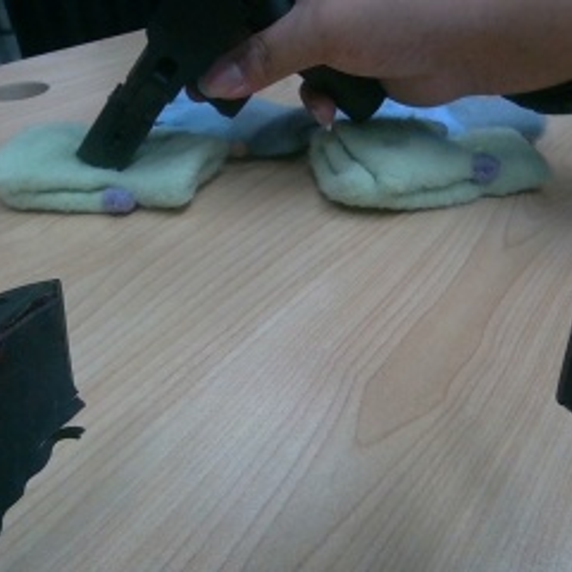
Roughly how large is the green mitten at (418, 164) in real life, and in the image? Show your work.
Real size ≈ 12.1 cm
Endpoints: (311, 164), (544, 164)
Apparent size = 544 - 311 = 233 px
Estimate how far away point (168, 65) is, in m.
0.22
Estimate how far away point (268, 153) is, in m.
0.30
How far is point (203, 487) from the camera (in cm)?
14.0
